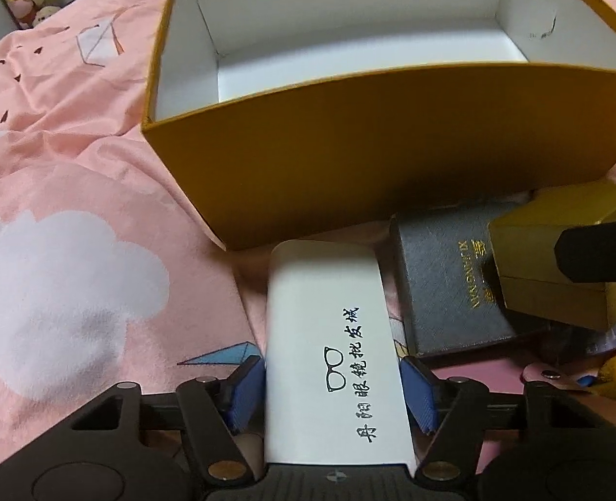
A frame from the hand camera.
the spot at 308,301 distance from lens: 154 mm
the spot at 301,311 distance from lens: 150 mm
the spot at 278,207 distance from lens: 200 mm
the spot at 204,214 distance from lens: 191 mm
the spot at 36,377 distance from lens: 97 mm
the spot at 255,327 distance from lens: 182 mm
